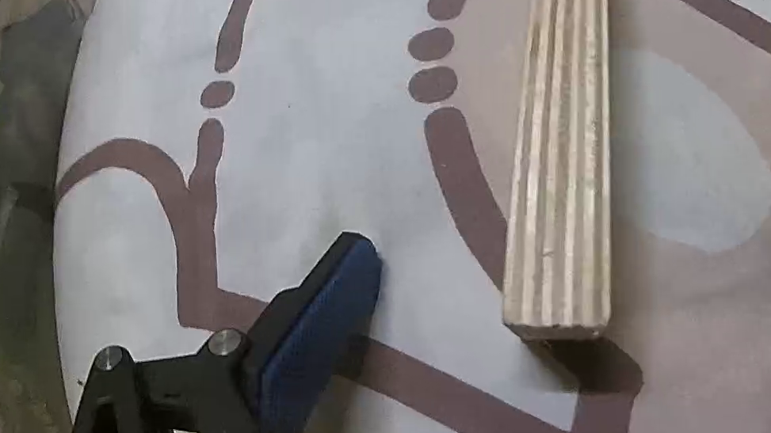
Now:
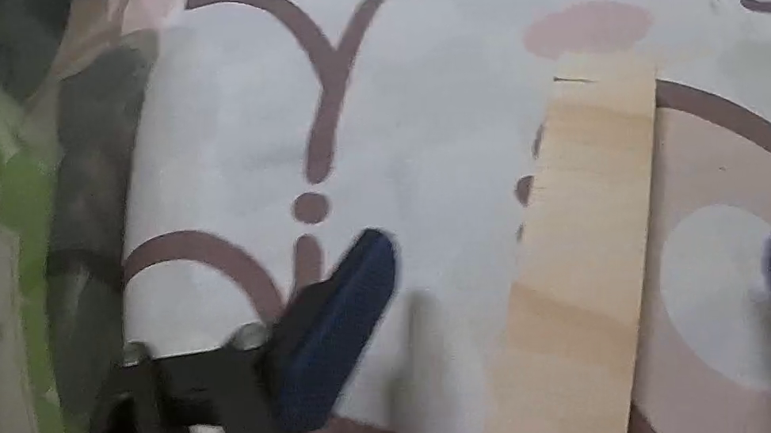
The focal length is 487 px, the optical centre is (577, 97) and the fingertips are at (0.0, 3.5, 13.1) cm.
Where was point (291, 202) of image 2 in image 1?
[199, 93]
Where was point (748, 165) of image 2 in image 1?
[655, 12]
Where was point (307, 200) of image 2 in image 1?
[214, 88]
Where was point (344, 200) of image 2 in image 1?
[247, 82]
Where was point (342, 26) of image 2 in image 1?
out of view
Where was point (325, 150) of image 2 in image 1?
[234, 44]
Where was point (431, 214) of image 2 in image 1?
[329, 83]
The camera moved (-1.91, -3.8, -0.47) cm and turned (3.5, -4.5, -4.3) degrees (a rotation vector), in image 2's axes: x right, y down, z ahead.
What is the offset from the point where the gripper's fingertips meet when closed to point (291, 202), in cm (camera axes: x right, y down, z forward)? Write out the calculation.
In image 1: (199, 93)
Lens distortion: too large to triangulate
Estimated depth ≈ 14.3 cm
Right of the camera ≈ -9.8 cm
Down from the camera ≈ 3.6 cm
Offset = (right, down, depth) - fingertips = (-9.8, 3.6, 14.3) - (0.0, 3.5, 13.1) = (-9.8, 0.1, 1.2) cm
Is that point where the fingertips would close? no
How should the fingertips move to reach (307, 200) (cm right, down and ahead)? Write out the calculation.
In image 1: (214, 88)
Lens distortion: too large to triangulate
Estimated depth ≈ 14.3 cm
Right of the camera ≈ -9.1 cm
Down from the camera ≈ 3.5 cm
Offset = (right, down, depth) - fingertips = (-9.1, 3.5, 14.3) - (0.0, 3.5, 13.1) = (-9.1, 0.0, 1.2) cm
Is that point where the fingertips would close? no
